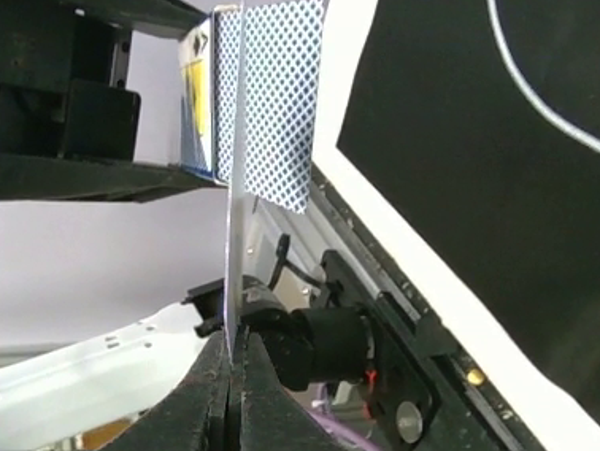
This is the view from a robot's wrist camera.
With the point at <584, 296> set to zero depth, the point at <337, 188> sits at 253 mm.
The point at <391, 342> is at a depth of 487 mm.
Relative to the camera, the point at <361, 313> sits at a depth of 519 mm.
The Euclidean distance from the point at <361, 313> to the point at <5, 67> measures 342 mm.
